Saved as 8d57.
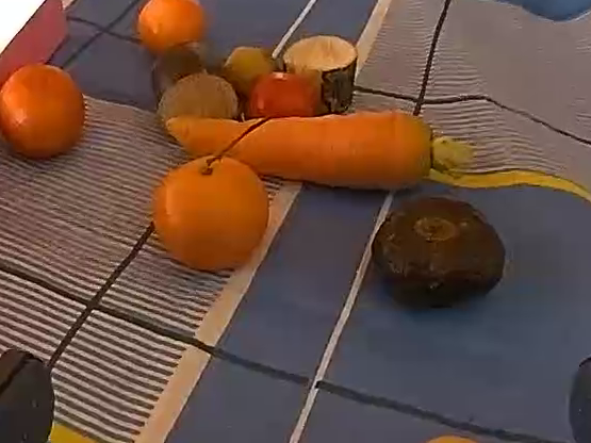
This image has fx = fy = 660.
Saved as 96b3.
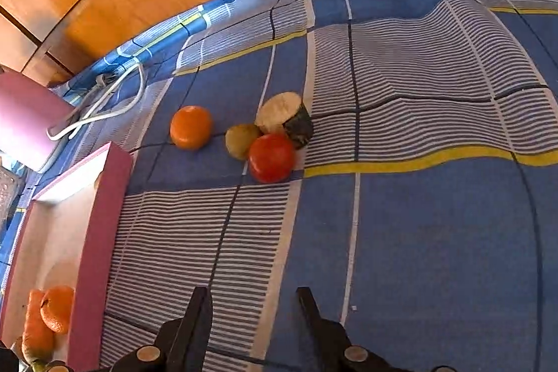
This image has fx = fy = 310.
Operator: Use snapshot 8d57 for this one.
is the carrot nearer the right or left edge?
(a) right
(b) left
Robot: a
